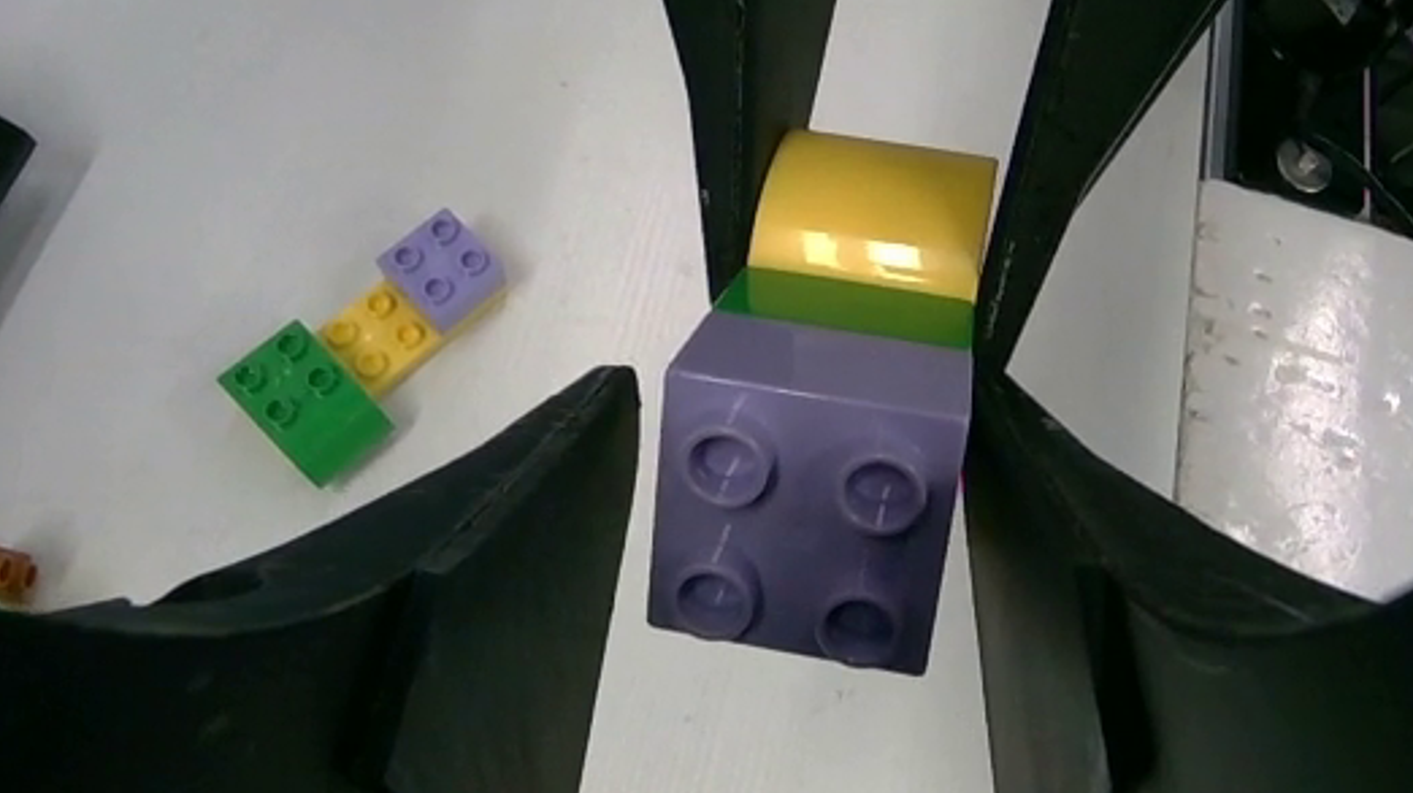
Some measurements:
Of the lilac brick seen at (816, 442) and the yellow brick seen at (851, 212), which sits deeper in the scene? the yellow brick
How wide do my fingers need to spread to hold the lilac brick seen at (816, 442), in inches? 1.2 inches
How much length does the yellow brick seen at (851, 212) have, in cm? 3.0 centimetres
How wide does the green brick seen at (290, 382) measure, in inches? 1.2 inches
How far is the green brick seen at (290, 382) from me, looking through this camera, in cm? 35.1 centimetres
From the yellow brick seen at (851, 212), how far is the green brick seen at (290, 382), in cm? 28.1 centimetres
